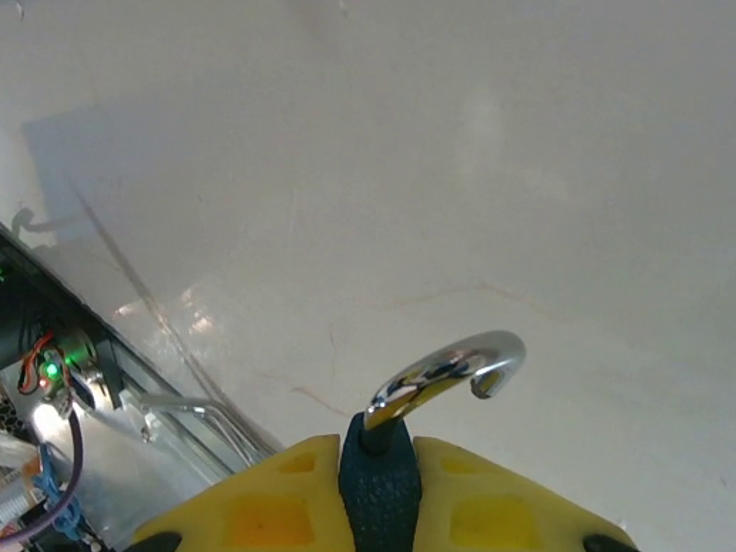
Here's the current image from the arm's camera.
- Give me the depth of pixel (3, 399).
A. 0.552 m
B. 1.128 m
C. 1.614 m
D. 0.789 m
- D.
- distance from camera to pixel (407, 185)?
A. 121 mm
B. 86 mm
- A.
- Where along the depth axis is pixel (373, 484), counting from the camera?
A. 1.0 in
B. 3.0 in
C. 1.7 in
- B.
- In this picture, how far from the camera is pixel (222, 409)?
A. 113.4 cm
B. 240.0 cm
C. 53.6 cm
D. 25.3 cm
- D.
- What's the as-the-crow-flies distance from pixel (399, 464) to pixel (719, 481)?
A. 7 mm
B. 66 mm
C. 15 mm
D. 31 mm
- B.
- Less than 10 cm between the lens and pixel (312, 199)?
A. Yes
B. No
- B.
